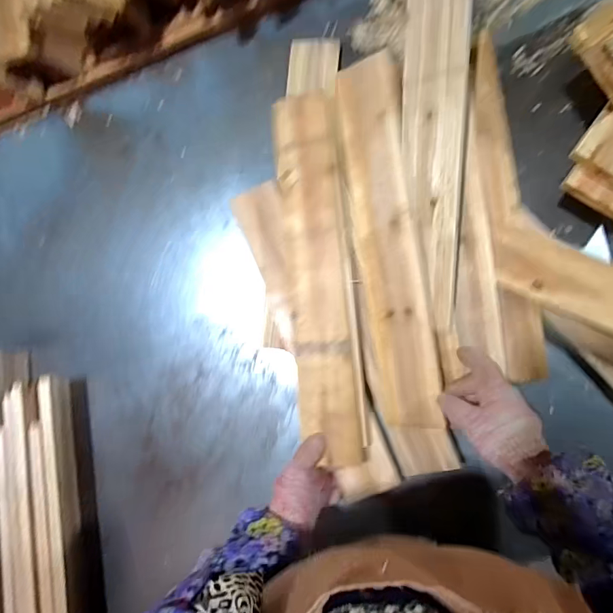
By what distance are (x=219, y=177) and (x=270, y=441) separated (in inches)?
17.25

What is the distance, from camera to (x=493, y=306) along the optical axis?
52.0cm

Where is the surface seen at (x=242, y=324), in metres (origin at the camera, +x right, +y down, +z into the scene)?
(-0.103, 0.029, 0.622)

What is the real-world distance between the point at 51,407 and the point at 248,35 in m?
0.664

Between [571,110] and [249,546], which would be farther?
[571,110]

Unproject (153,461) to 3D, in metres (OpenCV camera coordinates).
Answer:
(-0.241, 0.243, 0.609)

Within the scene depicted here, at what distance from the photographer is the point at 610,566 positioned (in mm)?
339

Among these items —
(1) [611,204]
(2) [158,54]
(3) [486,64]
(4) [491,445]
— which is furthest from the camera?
(2) [158,54]

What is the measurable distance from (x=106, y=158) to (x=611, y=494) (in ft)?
2.695

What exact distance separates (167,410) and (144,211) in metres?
0.336

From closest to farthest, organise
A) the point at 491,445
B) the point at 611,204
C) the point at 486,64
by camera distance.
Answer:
the point at 491,445
the point at 611,204
the point at 486,64

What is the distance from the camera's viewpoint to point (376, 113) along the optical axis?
0.498 meters

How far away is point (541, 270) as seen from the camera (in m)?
0.508

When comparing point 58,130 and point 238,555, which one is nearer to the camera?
point 238,555

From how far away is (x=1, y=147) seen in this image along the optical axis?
2.234ft

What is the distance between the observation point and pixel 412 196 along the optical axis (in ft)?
1.683

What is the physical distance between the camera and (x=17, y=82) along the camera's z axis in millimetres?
625

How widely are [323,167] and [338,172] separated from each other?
21 millimetres

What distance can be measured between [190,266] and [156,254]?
0.063 m

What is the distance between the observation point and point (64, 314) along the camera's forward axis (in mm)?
660

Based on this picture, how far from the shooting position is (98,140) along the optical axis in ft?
2.188

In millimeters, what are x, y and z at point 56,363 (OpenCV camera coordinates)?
(-420, 95, 649)
